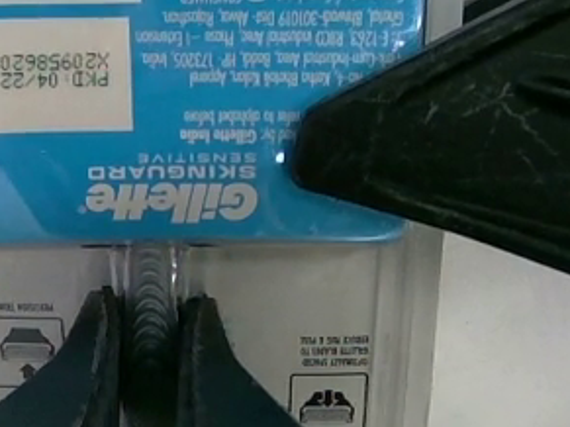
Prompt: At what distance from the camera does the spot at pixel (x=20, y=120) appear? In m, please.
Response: 0.120 meters

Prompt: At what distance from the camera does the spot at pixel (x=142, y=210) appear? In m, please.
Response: 0.125 meters

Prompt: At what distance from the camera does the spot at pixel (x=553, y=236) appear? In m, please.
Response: 0.118 meters

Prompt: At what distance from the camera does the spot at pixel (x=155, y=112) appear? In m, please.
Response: 0.122 meters

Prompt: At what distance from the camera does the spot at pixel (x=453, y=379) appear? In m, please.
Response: 0.319 meters

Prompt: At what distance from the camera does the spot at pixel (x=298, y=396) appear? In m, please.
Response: 0.156 meters

